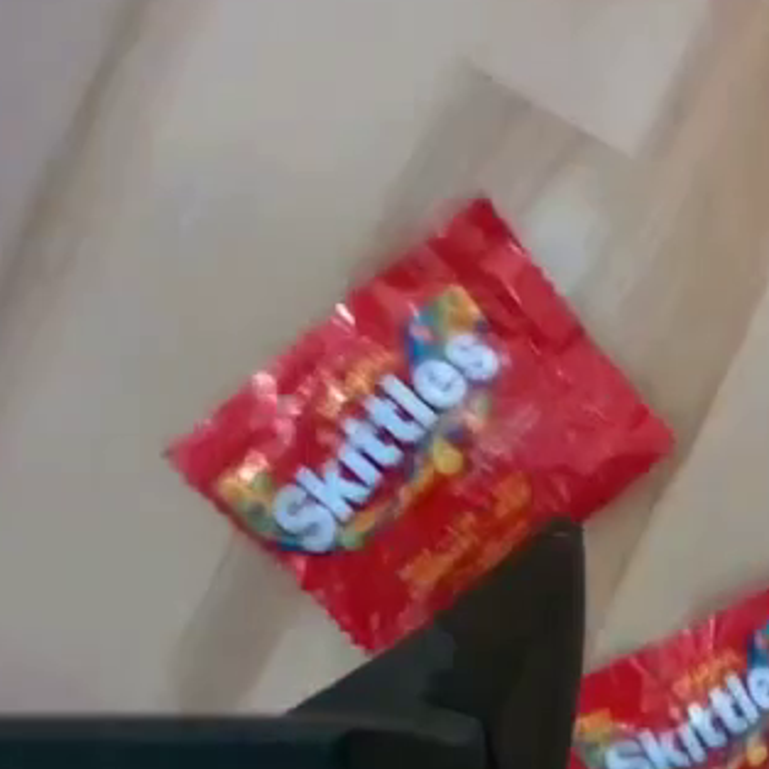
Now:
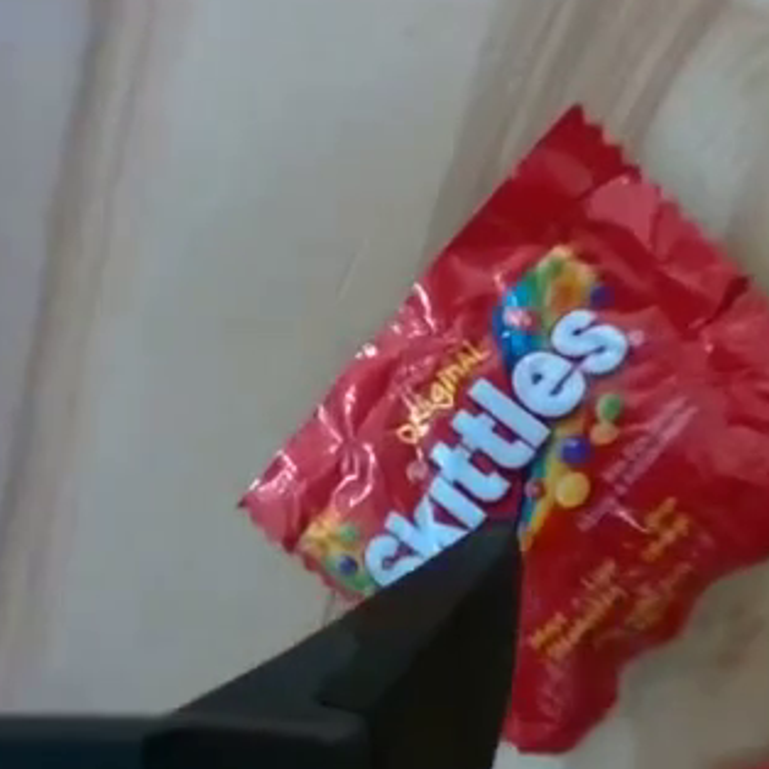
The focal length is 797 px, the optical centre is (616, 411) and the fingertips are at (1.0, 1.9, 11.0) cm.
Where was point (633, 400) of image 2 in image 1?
[499, 402]
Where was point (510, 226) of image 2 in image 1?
[423, 268]
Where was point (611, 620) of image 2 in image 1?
[465, 560]
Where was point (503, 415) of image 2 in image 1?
[404, 402]
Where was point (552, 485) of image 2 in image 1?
[435, 457]
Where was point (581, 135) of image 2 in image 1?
[484, 212]
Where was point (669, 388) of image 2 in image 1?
[525, 396]
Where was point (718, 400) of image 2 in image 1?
[557, 409]
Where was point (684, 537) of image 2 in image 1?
[525, 502]
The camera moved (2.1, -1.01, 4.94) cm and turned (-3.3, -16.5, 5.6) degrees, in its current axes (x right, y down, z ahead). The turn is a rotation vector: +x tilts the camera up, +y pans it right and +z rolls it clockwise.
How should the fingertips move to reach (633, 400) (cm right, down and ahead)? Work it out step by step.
In image 1: (499, 402)
Lens distortion: small
With the camera's turn undone = (499, 402) rotated by (3.3, 16.5, -5.6) degrees = (727, 356)
Shift in x = 727 - 633 = 94 px
Pixels from centre = 727 - 616 = 111 px
Depth = (focal length * move right - pixels from centre * move ahead) / shift = (797 * 2.1 - 111 * 4.94) / 94 = (1673.7 - 548.34) / 94 = 1125.36 / 94 = 12.0 cm
Right of the camera = (x - centre x) * depth / focal length = (633 - 616) * 12.0 / 797 = 0.3 cm
Down from the camera = (y - centre y) * depth / focal length = (400 - 411) * 12.0 / 797 = -0.2 cm
From the fingertips = (right, down, depth) - fingertips = (0.3, -0.2, 12.0) - (1.0, 1.9, 11.0) = (-0.7, -2.1, 1.0) cm
Between the fingers? no
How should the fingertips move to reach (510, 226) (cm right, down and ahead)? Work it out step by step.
In image 1: (423, 268)
Lens distortion: small
With the camera's turn undone = (423, 268) rotated by (3.3, 16.5, -5.6) degrees = (640, 233)
Shift in x = 640 - 510 = 130 px
Pixels from centre = 640 - 616 = 24 px
Depth = (focal length * move right - pixels from centre * move ahead) / shift = (797 * 2.1 - 24 * 4.94) / 130 = (1673.7 - 118.56) / 130 = 1555.14 / 130 = 12.0 cm
Right of the camera = (x - centre x) * depth / focal length = (510 - 616) * 12.0 / 797 = -1.6 cm
Down from the camera = (y - centre y) * depth / focal length = (226 - 411) * 12.0 / 797 = -2.8 cm
From the fingertips = (right, down, depth) - fingertips = (-1.6, -2.8, 12.0) - (1.0, 1.9, 11.0) = (-2.6, -4.7, 1.0) cm
Between the fingers? no
